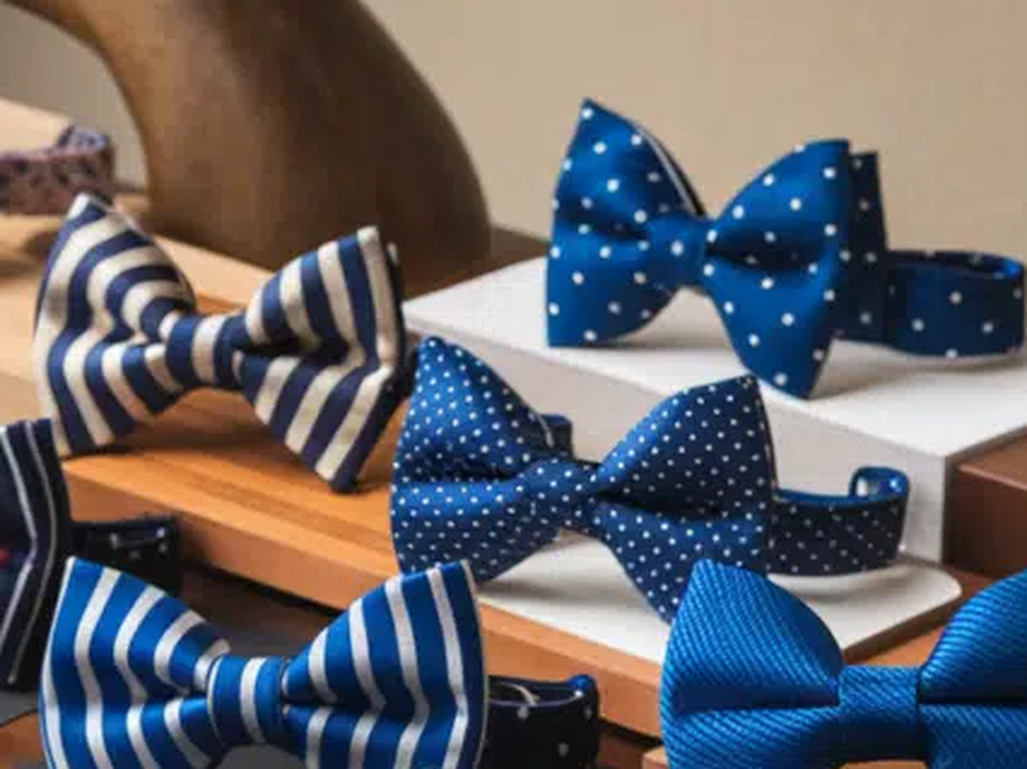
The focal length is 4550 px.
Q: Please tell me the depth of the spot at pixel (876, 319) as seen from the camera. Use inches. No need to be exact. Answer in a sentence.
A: The z-distance from the camera to the spot at pixel (876, 319) is 56in.
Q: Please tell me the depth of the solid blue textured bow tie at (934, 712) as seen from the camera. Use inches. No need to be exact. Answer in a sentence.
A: The z-distance from the camera to the solid blue textured bow tie at (934, 712) is 47in.
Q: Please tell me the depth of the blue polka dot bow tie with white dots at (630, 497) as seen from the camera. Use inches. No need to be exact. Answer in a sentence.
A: The z-distance from the camera to the blue polka dot bow tie with white dots at (630, 497) is 51in.
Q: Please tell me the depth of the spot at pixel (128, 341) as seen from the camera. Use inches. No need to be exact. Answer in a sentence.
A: The z-distance from the camera to the spot at pixel (128, 341) is 56in.
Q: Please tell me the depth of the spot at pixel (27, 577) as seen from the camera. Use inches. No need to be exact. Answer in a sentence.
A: The z-distance from the camera to the spot at pixel (27, 577) is 52in.
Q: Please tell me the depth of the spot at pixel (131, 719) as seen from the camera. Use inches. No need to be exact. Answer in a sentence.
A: The z-distance from the camera to the spot at pixel (131, 719) is 48in.
